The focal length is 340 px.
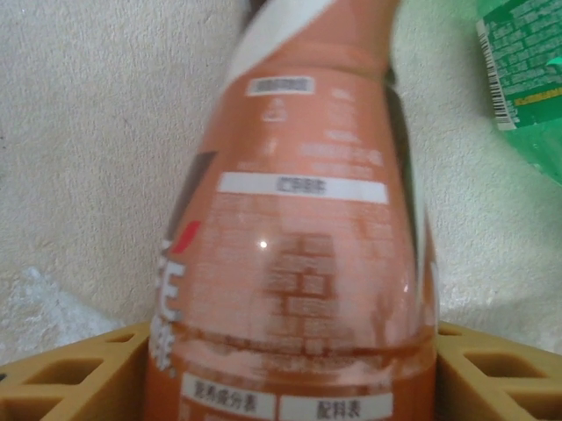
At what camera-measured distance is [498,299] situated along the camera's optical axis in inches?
4.39

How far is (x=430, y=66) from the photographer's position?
0.10m

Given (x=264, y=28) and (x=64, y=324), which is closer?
(x=264, y=28)

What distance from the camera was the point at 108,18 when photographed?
0.10 metres

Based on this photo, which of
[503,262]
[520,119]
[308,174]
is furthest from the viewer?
[503,262]

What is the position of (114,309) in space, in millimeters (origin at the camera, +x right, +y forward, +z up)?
(-48, 100, -30)

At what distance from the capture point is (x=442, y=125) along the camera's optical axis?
0.346ft

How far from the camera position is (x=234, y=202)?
5.9 cm

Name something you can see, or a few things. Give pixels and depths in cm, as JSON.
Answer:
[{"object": "green bottle", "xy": [527, 70], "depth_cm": 8.1}, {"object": "orange-brown bottle", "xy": [299, 246], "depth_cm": 5.5}]

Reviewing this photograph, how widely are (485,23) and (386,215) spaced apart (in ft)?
0.22

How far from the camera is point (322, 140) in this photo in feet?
0.20

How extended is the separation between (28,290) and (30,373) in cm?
4.1

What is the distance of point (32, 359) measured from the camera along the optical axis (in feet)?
0.23

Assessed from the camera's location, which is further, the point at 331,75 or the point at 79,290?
the point at 79,290

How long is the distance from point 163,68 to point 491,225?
0.11 m

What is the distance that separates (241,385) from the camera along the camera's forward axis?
52 millimetres

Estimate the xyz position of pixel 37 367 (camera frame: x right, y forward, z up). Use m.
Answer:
(-0.048, 0.068, -0.032)
